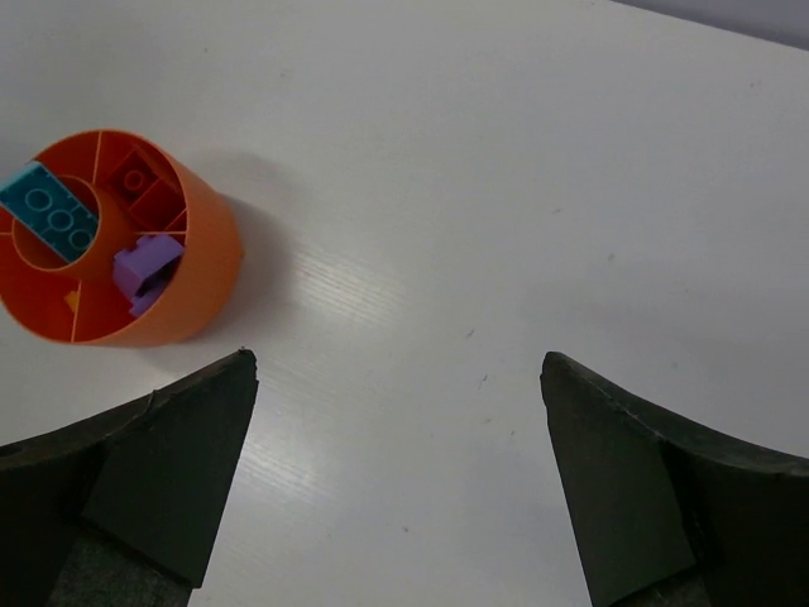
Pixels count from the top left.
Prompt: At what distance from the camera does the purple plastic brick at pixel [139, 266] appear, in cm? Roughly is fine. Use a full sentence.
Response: The range from the camera to the purple plastic brick at pixel [139, 266] is 30 cm.

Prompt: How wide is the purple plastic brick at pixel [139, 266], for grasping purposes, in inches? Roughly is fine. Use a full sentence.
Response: Width-wise, the purple plastic brick at pixel [139, 266] comes in at 1 in.

